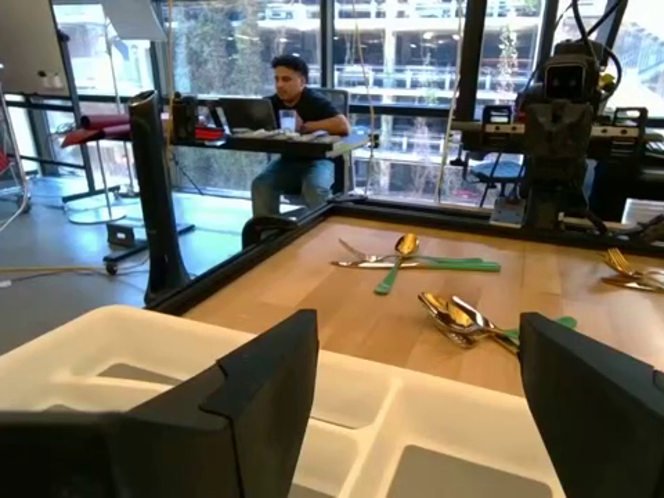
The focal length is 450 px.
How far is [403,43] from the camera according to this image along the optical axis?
3.233 m

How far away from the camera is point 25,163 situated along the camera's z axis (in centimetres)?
450.8

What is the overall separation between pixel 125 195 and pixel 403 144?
8.143ft

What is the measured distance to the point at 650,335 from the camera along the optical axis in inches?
16.90

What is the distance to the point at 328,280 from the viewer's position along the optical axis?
0.570 m

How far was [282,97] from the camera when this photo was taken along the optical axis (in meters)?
2.681

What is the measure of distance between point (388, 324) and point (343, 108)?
2.786 meters

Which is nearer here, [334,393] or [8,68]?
[334,393]

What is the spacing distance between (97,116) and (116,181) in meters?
1.578

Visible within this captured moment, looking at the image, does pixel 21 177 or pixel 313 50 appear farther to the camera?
pixel 21 177

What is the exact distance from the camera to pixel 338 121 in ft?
8.583

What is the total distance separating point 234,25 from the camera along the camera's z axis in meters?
3.588

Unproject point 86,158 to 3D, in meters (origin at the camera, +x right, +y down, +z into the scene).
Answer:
(-2.265, -0.839, 4.307)

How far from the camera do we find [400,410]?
292 mm

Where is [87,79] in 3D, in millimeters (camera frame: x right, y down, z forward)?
(-2106, -1468, 4026)

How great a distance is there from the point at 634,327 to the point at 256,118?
7.932 feet

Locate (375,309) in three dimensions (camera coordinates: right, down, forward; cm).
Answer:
(4.9, 6.7, 49.6)

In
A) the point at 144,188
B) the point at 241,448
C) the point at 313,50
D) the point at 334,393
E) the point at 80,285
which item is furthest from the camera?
the point at 313,50

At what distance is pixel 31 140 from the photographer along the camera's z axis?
14.598 feet

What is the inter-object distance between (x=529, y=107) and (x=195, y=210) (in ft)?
11.452

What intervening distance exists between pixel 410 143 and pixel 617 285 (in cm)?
295.4

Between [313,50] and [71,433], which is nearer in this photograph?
[71,433]

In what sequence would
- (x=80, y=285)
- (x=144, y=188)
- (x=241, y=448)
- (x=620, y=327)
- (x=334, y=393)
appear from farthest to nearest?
(x=80, y=285)
(x=144, y=188)
(x=620, y=327)
(x=334, y=393)
(x=241, y=448)
